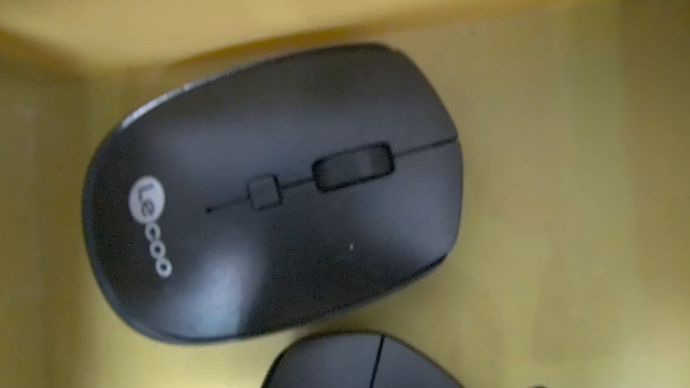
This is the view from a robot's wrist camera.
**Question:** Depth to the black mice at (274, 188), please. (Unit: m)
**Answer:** 0.096 m

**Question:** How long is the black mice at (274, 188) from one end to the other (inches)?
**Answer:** 3.6 in

